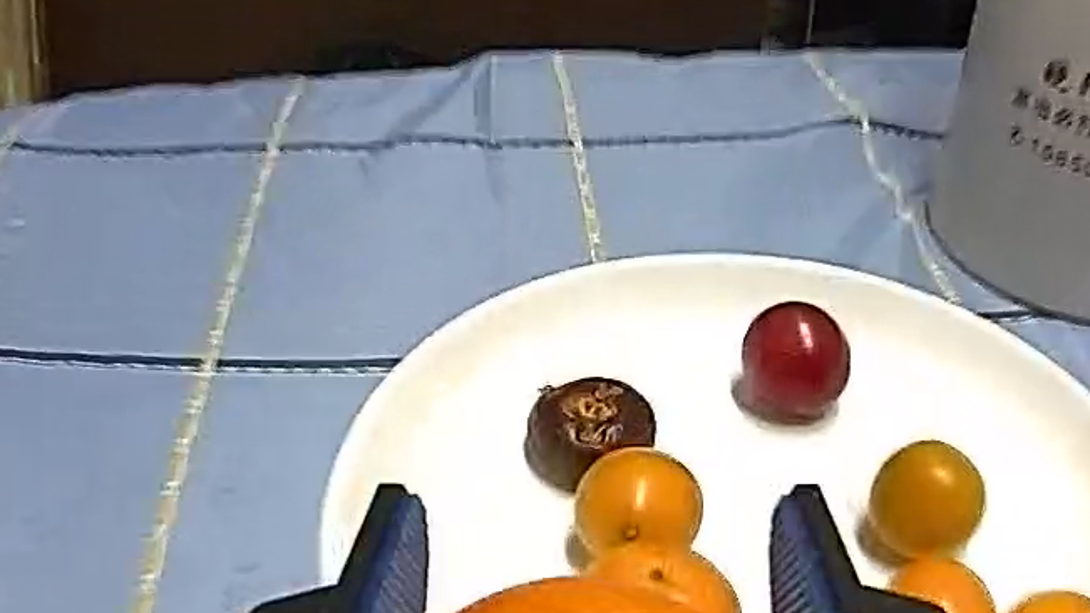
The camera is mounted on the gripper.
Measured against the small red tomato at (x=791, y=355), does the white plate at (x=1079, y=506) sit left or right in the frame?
Right

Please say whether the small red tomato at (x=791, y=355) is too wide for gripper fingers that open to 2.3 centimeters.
Yes

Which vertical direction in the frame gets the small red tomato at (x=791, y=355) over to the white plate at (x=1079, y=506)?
Down

